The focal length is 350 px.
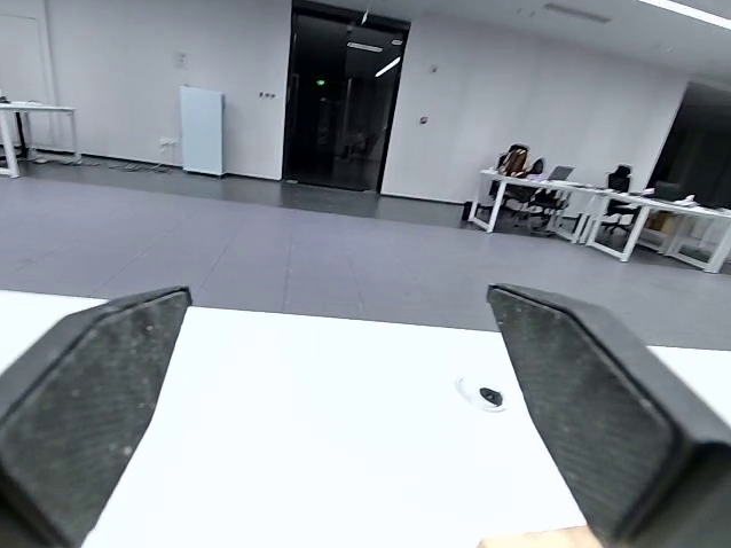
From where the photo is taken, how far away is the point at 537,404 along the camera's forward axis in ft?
0.248

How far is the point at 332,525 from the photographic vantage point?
24.3cm

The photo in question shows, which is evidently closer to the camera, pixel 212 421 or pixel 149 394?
pixel 149 394

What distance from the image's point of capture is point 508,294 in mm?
88

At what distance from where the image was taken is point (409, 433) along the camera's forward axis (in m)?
0.339

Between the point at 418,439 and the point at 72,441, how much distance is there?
12.74 inches

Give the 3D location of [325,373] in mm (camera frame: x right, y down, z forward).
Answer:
(-47, 118, 406)

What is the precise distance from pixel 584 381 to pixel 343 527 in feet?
0.818

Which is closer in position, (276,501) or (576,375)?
(576,375)

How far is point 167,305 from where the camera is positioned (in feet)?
0.281

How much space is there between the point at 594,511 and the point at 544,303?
3.8cm

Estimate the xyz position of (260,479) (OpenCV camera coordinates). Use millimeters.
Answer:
(-83, 163, 267)

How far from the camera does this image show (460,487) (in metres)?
0.290

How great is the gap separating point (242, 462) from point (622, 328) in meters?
0.300

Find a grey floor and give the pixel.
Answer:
[285,245]

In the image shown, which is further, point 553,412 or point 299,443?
point 299,443

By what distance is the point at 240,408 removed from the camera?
1.097 ft

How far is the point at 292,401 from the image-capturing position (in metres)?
0.355
